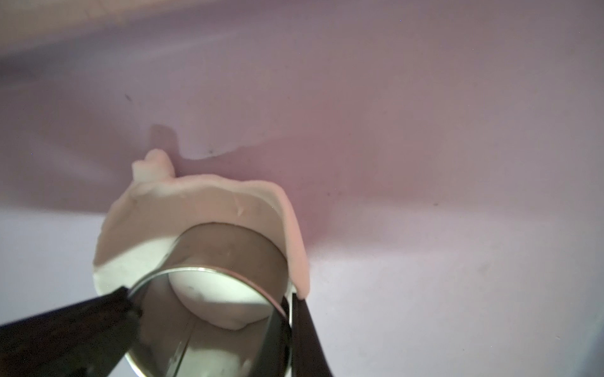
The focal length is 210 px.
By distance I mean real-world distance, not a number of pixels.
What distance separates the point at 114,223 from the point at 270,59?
0.092 metres

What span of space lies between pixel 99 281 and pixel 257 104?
0.345ft

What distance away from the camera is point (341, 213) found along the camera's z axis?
100 mm

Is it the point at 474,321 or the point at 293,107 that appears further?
the point at 474,321

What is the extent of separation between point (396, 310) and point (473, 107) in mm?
102

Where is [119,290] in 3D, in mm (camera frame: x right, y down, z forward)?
(-75, 39, 84)

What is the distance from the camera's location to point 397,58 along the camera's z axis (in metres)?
0.077

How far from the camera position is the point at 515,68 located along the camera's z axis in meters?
0.079

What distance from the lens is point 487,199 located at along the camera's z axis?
3.83 inches

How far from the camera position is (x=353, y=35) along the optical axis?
0.074 metres

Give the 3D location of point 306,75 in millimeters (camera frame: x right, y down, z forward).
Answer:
(1, -39, 78)

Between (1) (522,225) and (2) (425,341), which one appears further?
(2) (425,341)

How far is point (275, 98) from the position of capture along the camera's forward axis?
0.265 ft

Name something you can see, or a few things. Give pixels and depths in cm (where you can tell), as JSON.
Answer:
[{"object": "ragged dough scrap", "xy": [155, 222], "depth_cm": 9.2}, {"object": "metal ring cutter", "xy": [228, 252]}, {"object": "round white dumpling wrapper", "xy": [221, 304], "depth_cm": 11.1}, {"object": "lavender mat", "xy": [426, 163], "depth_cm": 9.1}]

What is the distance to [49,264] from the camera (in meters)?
0.111

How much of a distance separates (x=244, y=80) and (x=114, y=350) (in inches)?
4.25

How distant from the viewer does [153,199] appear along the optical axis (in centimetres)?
8.8

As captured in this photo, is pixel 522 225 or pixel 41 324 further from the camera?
pixel 522 225
